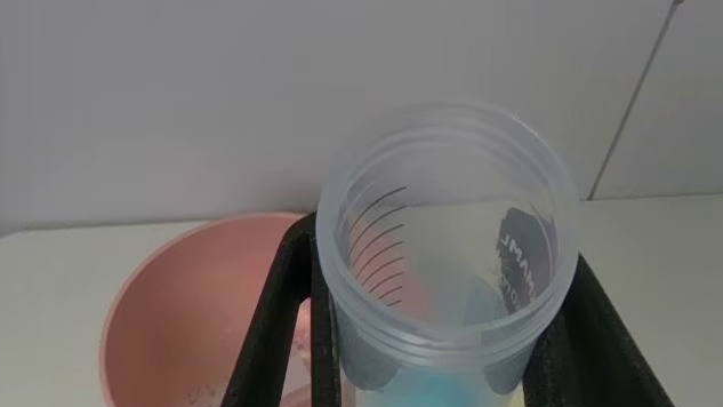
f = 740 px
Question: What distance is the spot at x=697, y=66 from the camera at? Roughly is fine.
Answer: Approximately 17 in.

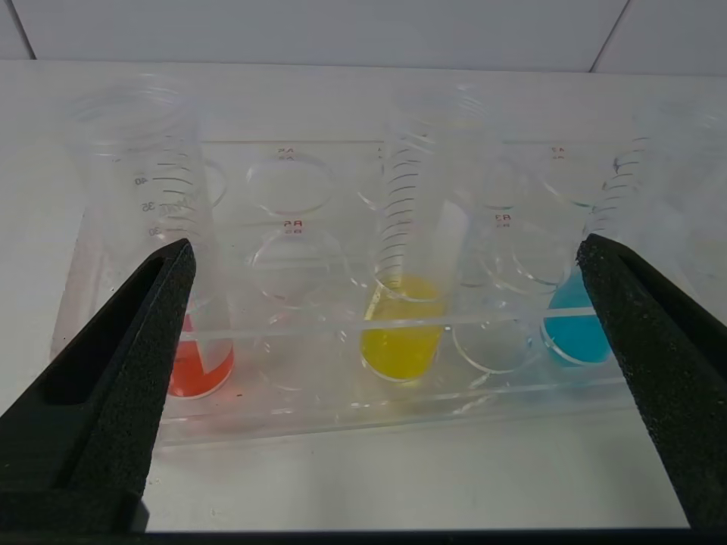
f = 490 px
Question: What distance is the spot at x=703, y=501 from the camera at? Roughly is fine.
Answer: Approximately 3 in.

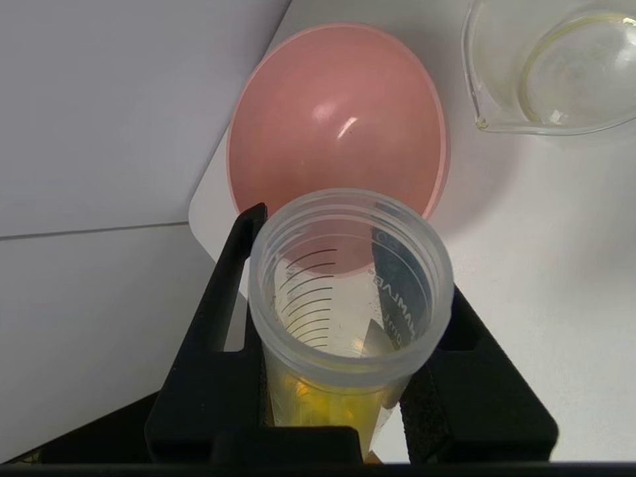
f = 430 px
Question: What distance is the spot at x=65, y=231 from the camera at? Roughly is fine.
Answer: Approximately 13 in.

